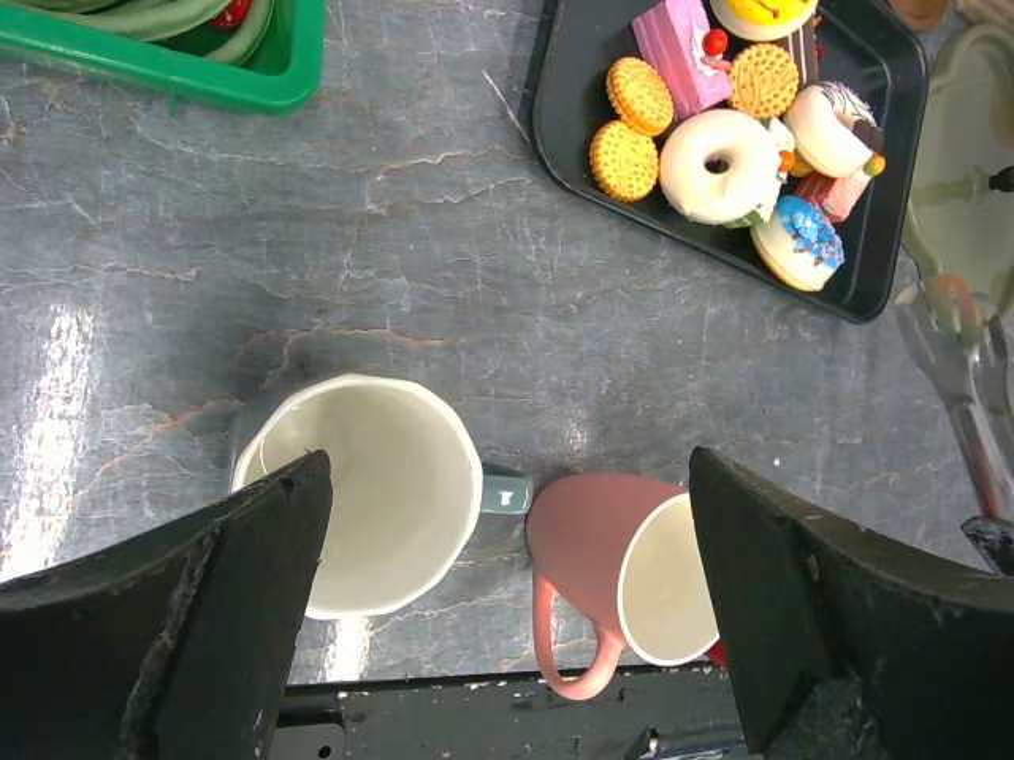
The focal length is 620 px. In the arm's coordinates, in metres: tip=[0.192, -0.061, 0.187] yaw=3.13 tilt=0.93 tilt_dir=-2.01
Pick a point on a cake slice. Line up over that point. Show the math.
Cake slice: at (670, 32)
Going straight down, the gripper lands at: (370, 418)
Error right in the image ≈ 0.190 m
Error up in the image ≈ 0.214 m
Image right, in the arm's axes = (cos(yaw), sin(yaw)) = (cos(3.13), sin(3.13)) = (-1.000, 0.012)
Image up, in the arm's axes = (-sin(yaw), cos(yaw)) = (-0.012, -1.000)
Move = error right × image right + error up × image up = 0.190 × (-1.000, 0.012) + 0.214 × (-0.012, -1.000) = (-0.193, -0.212) m
New position = tip + move = (0.192, -0.061) + (-0.193, -0.212) = (-0.001, -0.273) m
Length of the move = √((-0.193)² + (-0.212)²) = 0.287 m
Lined up to begin with (within 0.02 m)? 0.287 ≥ 0.02, so no
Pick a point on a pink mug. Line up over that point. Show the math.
Pink mug: at (610, 534)
Going straight down, the gripper lands at: (370, 418)
Error right in the image ≈ 0.106 m
Error up in the image ≈ -0.058 m
Image right, in the arm's axes = (cos(yaw), sin(yaw)) = (cos(3.13), sin(3.13)) = (-1.000, 0.012)
Image up, in the arm's axes = (-sin(yaw), cos(yaw)) = (-0.012, -1.000)
Move = error right × image right + error up × image up = 0.106 × (-1.000, 0.012) + (-0.058) × (-0.012, -1.000) = (-0.105, 0.059) m
New position = tip + move = (0.192, -0.061) + (-0.105, 0.059) = (0.087, -0.002) m
Length of the move = √((-0.105)² + 0.059²) = 0.120 m
Lined up to begin with (within 0.02 m)? 0.120 ≥ 0.02, so no
